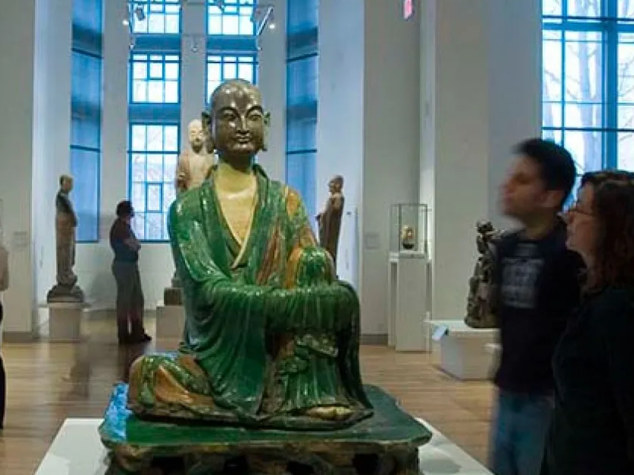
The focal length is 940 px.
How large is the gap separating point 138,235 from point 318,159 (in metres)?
3.82

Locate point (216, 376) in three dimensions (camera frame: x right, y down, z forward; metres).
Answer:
(-0.39, 0.53, 3.62)

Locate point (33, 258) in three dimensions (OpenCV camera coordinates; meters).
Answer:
(-3.61, 0.27, 11.89)

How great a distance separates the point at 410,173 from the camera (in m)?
11.9

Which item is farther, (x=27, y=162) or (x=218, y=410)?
(x=27, y=162)

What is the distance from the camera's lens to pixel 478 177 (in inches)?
420

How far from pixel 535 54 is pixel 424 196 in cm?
330

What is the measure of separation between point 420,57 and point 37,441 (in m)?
7.36

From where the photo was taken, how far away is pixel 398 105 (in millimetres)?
11858

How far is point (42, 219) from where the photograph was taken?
498 inches

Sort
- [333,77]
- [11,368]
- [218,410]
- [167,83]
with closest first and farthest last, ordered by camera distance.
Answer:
[218,410] < [11,368] < [333,77] < [167,83]

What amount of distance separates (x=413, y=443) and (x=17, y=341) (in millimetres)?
9109

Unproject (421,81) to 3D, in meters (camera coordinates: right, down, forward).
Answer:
(1.29, -1.93, 11.71)

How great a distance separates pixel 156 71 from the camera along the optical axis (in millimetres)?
16006

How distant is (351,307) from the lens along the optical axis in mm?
3610

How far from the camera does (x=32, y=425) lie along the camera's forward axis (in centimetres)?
671

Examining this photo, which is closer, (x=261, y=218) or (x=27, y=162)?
(x=261, y=218)

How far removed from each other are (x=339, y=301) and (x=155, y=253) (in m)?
12.5

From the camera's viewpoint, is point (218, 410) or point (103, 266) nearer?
point (218, 410)

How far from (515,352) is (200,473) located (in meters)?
1.18

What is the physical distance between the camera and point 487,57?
10803 millimetres

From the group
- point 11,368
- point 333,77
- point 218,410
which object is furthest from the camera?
point 333,77

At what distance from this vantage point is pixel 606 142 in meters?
14.5
